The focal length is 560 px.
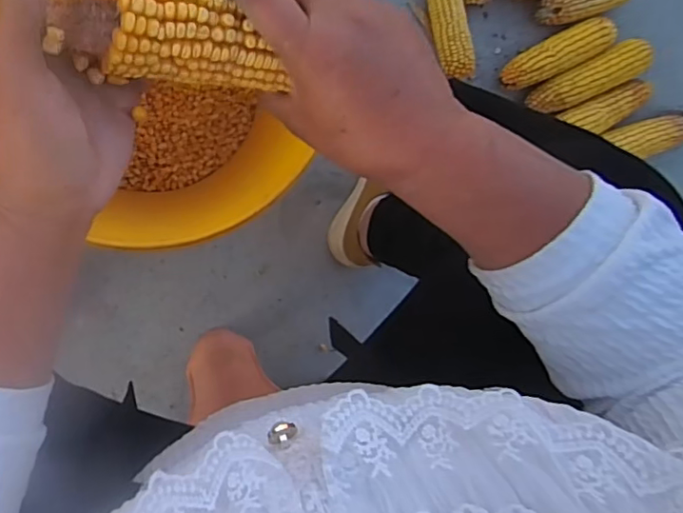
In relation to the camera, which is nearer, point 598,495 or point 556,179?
point 598,495

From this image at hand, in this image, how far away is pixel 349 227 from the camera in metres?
0.724

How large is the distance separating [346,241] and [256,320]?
16.8cm

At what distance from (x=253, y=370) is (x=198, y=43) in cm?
51.2

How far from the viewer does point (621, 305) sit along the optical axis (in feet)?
0.994

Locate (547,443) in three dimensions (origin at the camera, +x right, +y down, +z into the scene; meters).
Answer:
(0.075, 0.070, 0.240)

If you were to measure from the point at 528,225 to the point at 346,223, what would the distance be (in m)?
0.458

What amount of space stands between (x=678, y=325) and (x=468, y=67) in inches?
20.49

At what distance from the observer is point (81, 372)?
68.9 cm

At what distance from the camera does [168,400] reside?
0.736m

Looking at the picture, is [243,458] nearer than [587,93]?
Yes

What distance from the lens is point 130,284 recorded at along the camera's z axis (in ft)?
2.259

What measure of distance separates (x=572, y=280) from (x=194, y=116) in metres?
0.447

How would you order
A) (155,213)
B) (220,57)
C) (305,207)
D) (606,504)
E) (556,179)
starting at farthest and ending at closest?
(305,207) > (155,213) > (556,179) > (220,57) > (606,504)

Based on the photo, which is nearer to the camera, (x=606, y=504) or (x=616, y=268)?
(x=606, y=504)

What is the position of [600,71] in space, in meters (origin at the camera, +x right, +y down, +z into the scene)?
(0.326, -0.244, 0.772)

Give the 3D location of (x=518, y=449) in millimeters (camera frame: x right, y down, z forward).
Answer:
(63, 71, 235)

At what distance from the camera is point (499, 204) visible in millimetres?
283

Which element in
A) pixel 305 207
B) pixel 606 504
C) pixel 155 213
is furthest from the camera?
pixel 305 207

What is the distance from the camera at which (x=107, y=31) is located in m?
0.229

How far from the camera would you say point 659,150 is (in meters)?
0.806

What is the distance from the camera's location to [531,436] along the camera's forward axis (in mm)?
238

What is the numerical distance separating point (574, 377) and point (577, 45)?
57.1 centimetres
